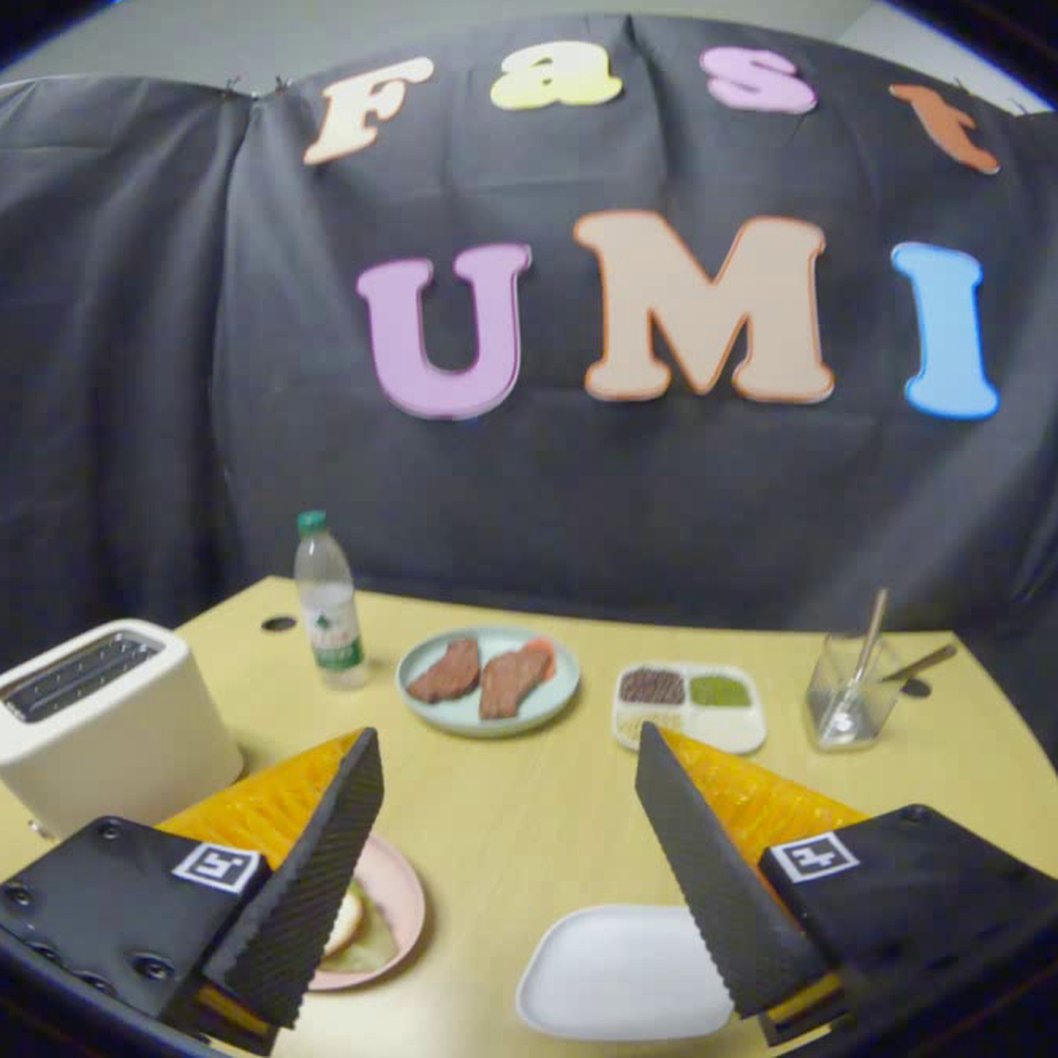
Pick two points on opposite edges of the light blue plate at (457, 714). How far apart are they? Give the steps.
True span: about 21.0 cm
Edge pixels: (397, 681), (578, 681)
Apparent span = 578 - 397 = 181 px
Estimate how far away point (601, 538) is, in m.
0.781
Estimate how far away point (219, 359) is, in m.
0.891
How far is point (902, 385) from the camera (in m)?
0.560
